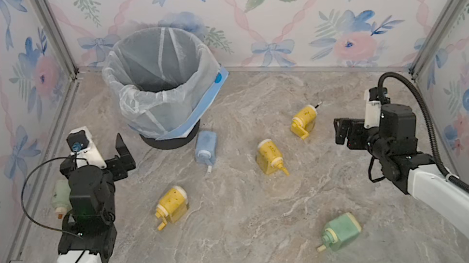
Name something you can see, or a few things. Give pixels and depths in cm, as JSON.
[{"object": "yellow pencil sharpener", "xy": [172, 207], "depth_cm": 84.8}, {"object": "blue pencil sharpener", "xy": [206, 141], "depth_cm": 95.9}, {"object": "black trash bin", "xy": [163, 145], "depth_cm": 103.4}, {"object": "yellow pencil sharpener", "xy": [269, 157], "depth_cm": 93.2}, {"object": "clear trash bag blue band", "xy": [168, 78], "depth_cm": 103.1}]
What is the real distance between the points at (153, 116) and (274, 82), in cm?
48.7
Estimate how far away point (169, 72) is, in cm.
101.7
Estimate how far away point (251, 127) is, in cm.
108.3
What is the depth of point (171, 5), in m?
1.07
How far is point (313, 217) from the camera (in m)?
0.91
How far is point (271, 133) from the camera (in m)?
1.07
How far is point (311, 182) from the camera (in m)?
0.97
